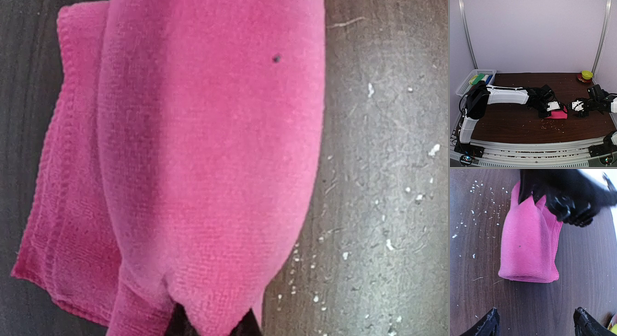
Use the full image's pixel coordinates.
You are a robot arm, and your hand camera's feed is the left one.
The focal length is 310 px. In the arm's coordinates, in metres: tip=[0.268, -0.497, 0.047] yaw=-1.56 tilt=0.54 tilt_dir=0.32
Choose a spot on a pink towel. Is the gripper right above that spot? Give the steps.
Pink towel: at (202, 119)
Spot straight below the gripper: (213, 307)
Gap right in the picture: about 0.003 m
Gap up in the picture: about 0.056 m
Picture right, in the arm's axes = (cos(yaw), sin(yaw)) = (cos(-1.56), sin(-1.56)) = (0.011, -1.000)
Picture up, in the arm's axes = (-sin(yaw), cos(yaw)) = (1.000, 0.011)
Move = gap right * picture right + gap up * picture up = 0.003 * (0.011, -1.000) + 0.056 * (1.000, 0.011) = (0.056, -0.002) m
Target = tip + move = (0.268, -0.497) + (0.056, -0.002) = (0.324, -0.499) m
Distance to move = sqrt(0.056^2 + (-0.002)^2) = 0.056 m
Lined up (within 0.02 m)? 0.056 >= 0.02, so no
